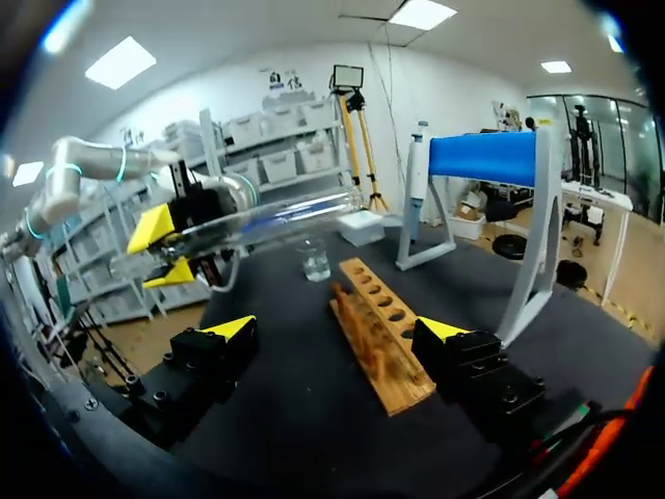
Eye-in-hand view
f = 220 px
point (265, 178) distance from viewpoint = 176.0 centimeters.
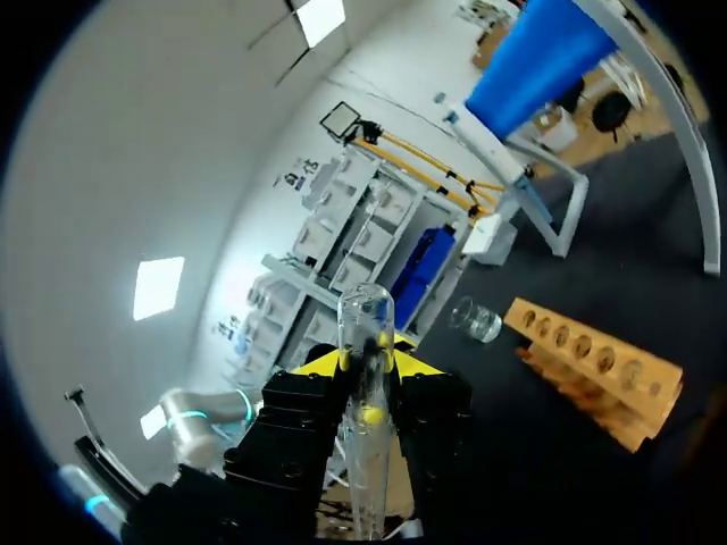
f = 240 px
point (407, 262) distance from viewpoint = 232.1 centimeters.
